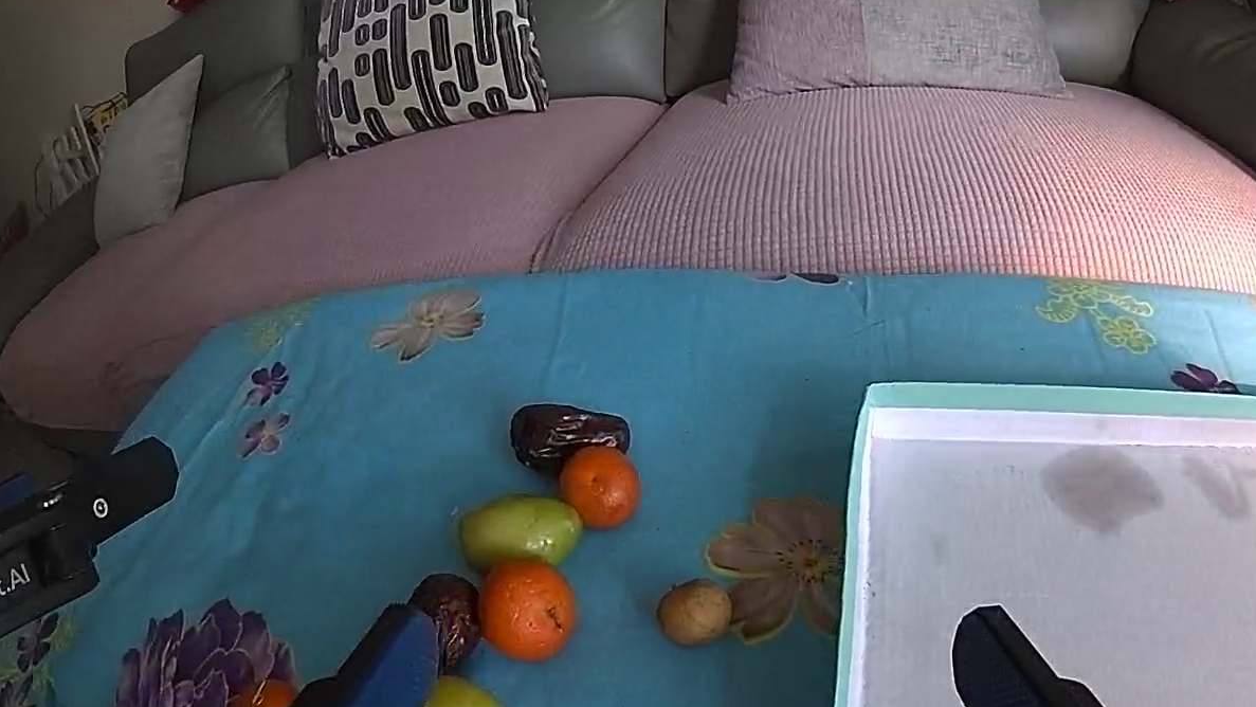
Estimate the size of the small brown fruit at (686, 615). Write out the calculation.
Real size ≈ 2.7 cm
Endpoints: (659, 622), (730, 604)
Size in pixels = √((730 - 659)² + (622 - 604)²) = 73 px
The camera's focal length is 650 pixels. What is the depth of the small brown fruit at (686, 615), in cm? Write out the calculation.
Distance = focal length · real size / size in pixels = 650 · 2.7 / 73 = 24.0 cm
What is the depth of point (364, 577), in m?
0.279
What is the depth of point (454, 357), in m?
0.396
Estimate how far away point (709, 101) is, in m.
0.742
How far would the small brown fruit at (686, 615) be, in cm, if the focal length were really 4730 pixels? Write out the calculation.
Distance = focal length · real size / size in pixels = 4730 · 2.7 / 73 = 174.9 cm
